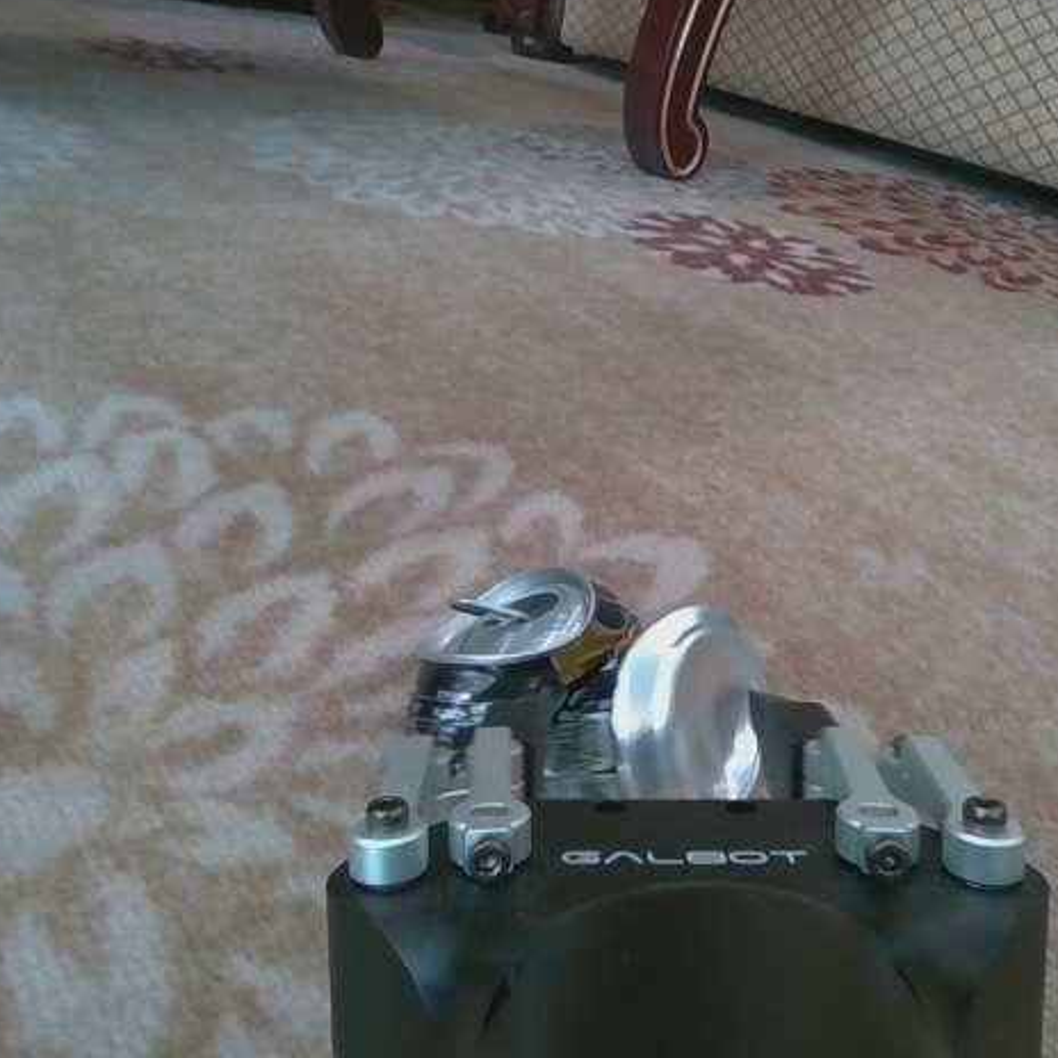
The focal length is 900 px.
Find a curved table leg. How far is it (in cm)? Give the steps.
Pixel: (669, 106)
Opposite edges: (632, 53), (706, 70)
Size in pixels = √((706 - 632)² + (70 - 53)²) = 76 px
Real size ≈ 8.0 cm
Depth = focal length · real size / size in pixels = 900 · 8.0 / 76 = 94.7 cm
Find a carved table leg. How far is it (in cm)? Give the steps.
Pixel: (354, 7)
Opposite edges: (315, 11), (375, 11)
Size in pixels = 375 - 315 = 60 px
Real size ≈ 8.7 cm
Depth = focal length · real size / size in pixels = 900 · 8.7 / 60 = 130.5 cm
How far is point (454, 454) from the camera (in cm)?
38.4
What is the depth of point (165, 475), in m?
0.332
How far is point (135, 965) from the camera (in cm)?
18.2
